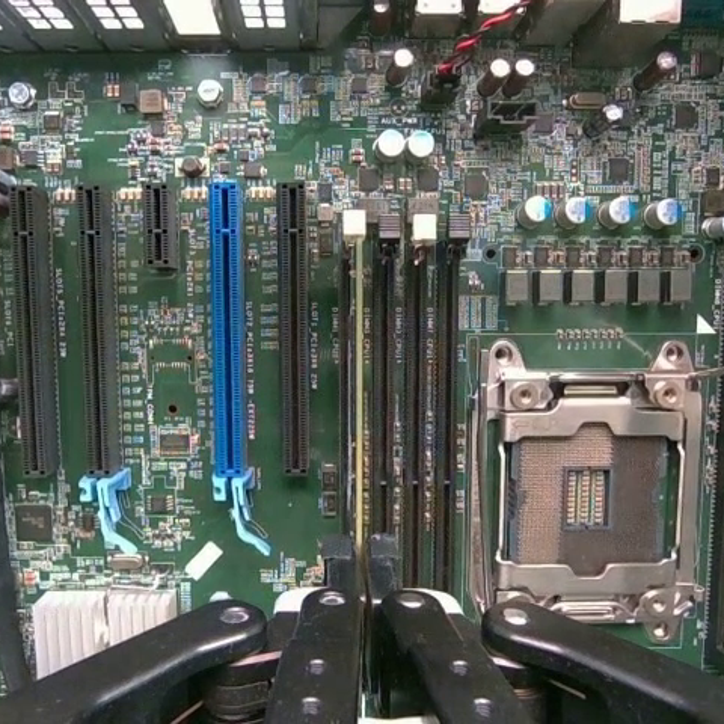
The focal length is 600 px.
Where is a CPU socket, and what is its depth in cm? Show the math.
Pixel: (584, 498)
Endpoints: (471, 491), (699, 491)
Size in the image = 699 − 471 = 228 px
Physical size ≈ 7.6 cm
Depth = focal length × physical size ÷ size in the image = 600 × 7.6 ÷ 228 = 20.0 cm
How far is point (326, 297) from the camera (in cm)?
19.0
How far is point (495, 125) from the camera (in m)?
0.179
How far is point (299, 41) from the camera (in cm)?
18.0
